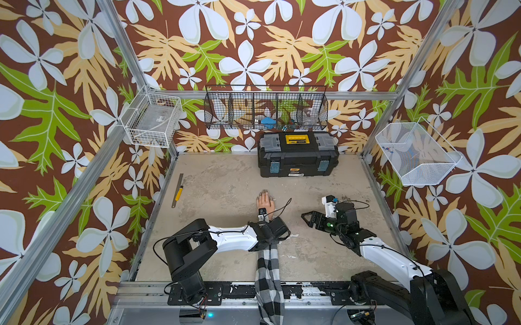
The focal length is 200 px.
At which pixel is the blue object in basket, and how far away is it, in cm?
(267, 121), 96.2 cm
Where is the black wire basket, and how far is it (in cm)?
(284, 107), 99.5 cm
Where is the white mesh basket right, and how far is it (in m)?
(420, 155), 0.831 m
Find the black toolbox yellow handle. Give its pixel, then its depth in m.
(300, 153), 0.990 m
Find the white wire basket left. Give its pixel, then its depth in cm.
(151, 120), 86.8 cm
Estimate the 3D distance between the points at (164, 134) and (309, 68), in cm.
67.2
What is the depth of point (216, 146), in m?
1.246
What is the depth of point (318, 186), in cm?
108.2
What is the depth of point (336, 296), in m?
0.753
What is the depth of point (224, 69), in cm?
87.3
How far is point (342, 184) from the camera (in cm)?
108.9
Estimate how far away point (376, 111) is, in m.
1.050
